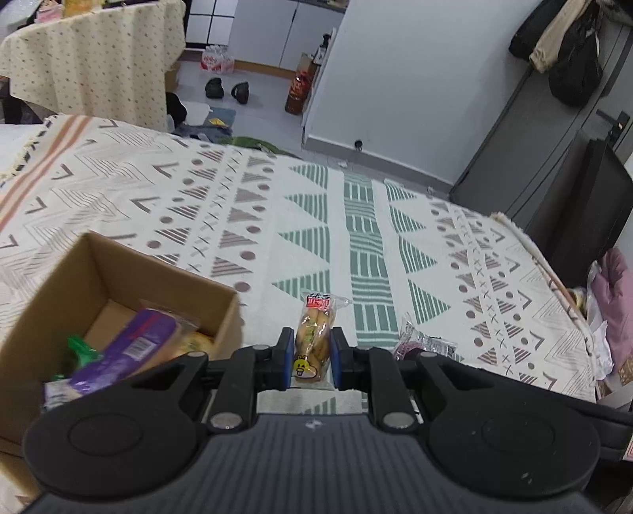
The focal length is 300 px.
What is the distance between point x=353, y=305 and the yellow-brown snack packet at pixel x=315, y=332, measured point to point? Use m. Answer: 0.208 m.
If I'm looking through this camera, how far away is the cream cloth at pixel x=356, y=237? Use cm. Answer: 42.5 cm.
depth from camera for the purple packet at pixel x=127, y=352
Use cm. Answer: 17.4 cm.
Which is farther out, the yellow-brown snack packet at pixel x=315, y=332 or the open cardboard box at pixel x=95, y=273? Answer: The open cardboard box.
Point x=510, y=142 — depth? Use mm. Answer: 1135 mm.
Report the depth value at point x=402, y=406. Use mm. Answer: 65 mm.
